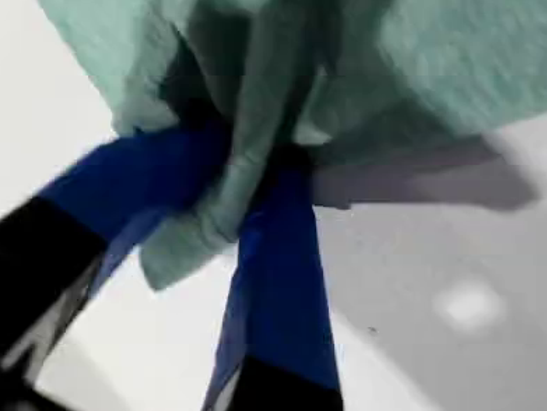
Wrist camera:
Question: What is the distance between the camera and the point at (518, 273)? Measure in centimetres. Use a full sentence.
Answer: The point at (518, 273) is at a depth of 12.7 centimeters.

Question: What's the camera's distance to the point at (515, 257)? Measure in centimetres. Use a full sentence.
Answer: In this image, the depth of the point at (515, 257) is roughly 12.6 centimeters.

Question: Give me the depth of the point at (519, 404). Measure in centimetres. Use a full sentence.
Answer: From where the picture was taken, the point at (519, 404) is about 14.0 centimeters away.

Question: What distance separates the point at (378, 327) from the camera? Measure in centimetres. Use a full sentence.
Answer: From the lens, the point at (378, 327) is about 14.8 centimeters away.

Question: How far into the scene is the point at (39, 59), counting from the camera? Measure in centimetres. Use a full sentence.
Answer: The camera sees the point at (39, 59) at a depth of 16.2 centimeters.

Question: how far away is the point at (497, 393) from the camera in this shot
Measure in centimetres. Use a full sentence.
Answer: Measured from the camera, the point at (497, 393) is 14.1 centimeters away.

